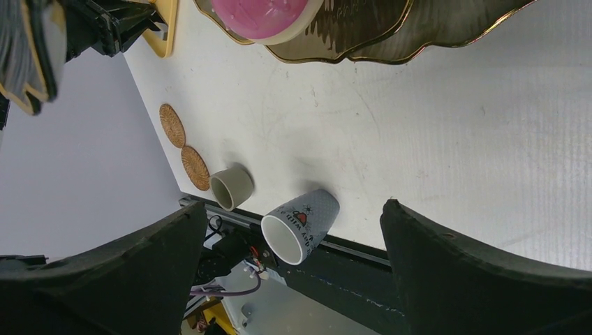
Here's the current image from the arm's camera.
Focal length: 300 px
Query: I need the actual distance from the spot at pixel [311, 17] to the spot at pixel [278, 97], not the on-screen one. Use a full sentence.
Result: Taking depth into account, the spot at pixel [311, 17] and the spot at pixel [278, 97] are 24 centimetres apart.
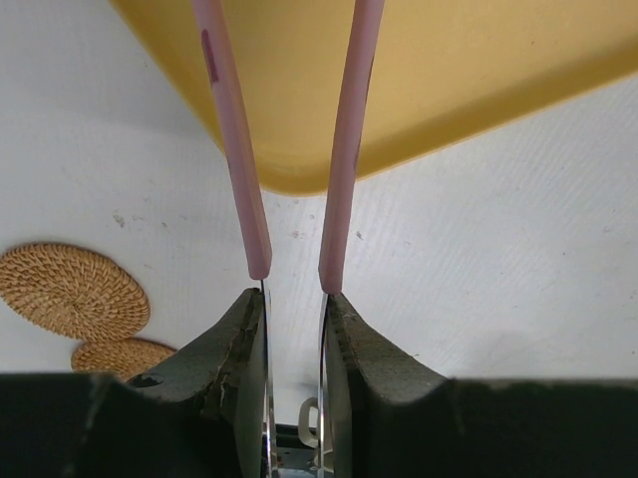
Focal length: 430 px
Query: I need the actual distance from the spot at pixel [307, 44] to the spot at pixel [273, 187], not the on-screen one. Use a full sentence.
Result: Taking depth into account, the spot at pixel [307, 44] and the spot at pixel [273, 187] are 7 centimetres apart.
